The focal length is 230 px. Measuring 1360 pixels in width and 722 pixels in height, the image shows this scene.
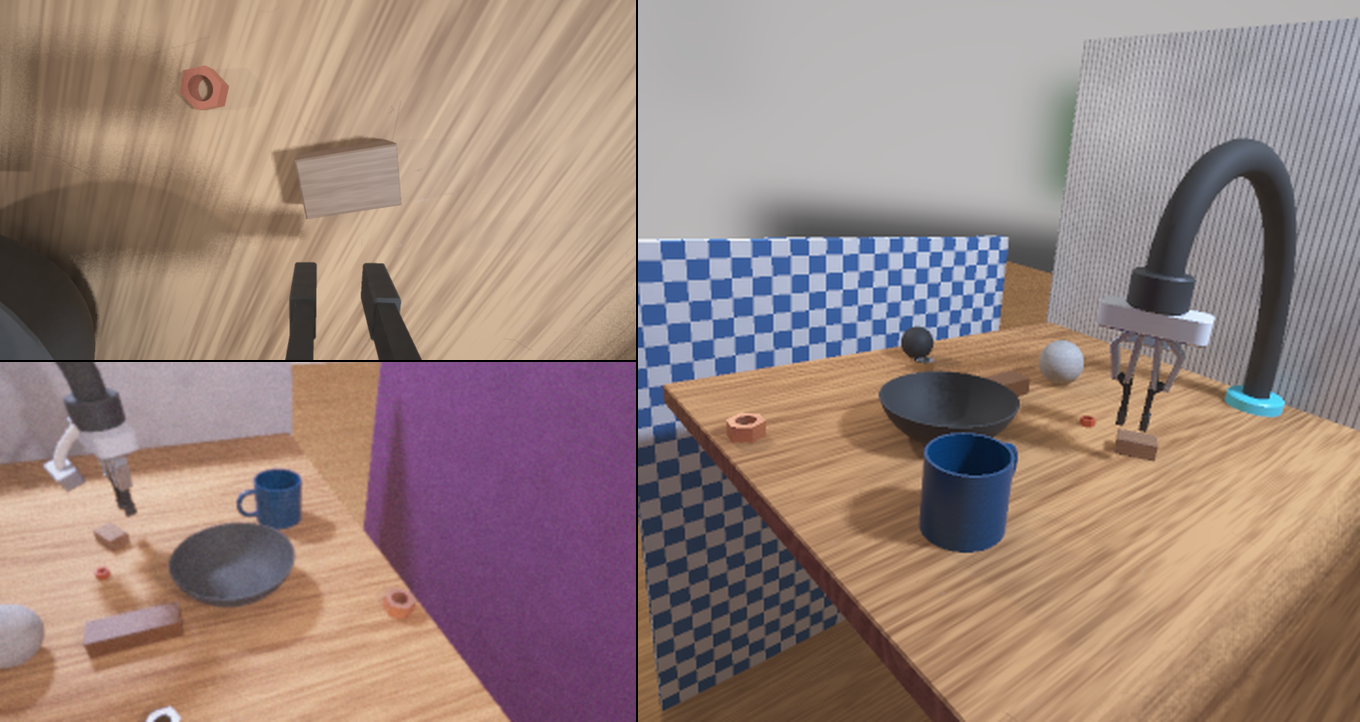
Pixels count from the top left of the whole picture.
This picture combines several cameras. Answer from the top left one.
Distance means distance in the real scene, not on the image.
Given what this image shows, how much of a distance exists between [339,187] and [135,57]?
128 mm

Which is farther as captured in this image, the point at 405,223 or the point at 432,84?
the point at 405,223

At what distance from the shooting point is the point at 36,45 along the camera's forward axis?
119mm

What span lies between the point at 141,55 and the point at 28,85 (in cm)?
6.7

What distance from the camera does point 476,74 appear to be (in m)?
0.121

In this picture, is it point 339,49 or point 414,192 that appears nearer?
point 339,49

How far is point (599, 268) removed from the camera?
0.499ft

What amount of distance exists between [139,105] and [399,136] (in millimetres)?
148

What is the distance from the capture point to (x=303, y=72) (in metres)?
0.121

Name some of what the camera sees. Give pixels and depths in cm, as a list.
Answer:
- nut [192, 87]: 11.9 cm
- block [348, 178]: 11.4 cm

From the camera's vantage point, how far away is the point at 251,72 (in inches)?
4.79

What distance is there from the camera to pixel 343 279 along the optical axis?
15.6cm

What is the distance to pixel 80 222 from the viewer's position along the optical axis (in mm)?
146

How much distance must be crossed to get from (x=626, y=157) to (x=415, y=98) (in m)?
0.131

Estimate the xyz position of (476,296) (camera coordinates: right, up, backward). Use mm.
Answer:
(112, -82, -159)

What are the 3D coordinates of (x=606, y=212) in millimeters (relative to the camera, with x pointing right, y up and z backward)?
(181, -21, -141)

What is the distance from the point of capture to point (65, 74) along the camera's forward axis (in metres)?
0.123
